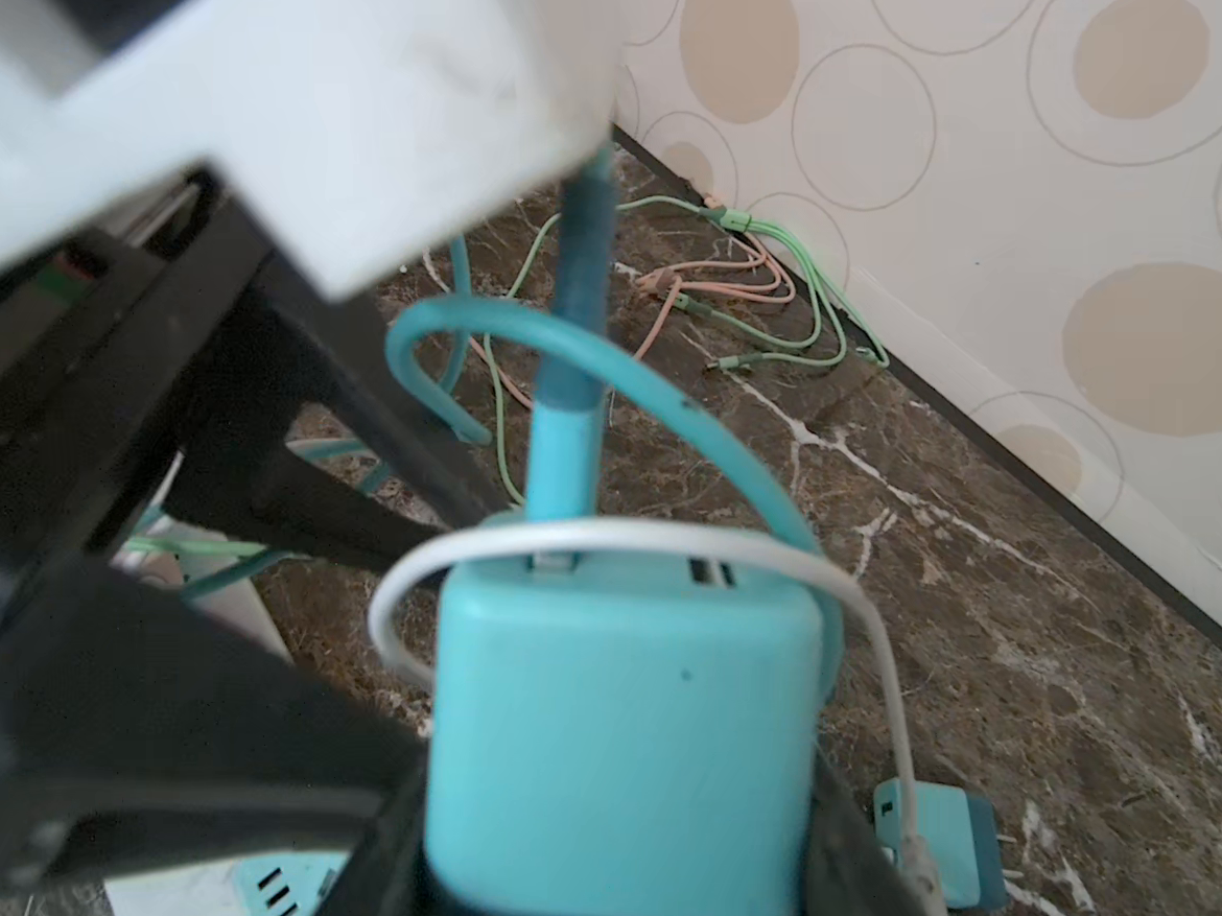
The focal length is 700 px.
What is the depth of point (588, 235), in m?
0.072
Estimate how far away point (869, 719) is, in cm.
35.0
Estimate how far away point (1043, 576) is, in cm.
41.9
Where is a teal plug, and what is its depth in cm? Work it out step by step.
Pixel: (631, 675)
Opposite edges: (429, 768), (809, 795)
Span in the image = sqrt((809 - 429)**2 + (795 - 768)**2) = 381 px
Real span ~ 3.9 cm
Distance = focal length * real span / span in the image = 700 * 3.9 / 381 = 7.2 cm
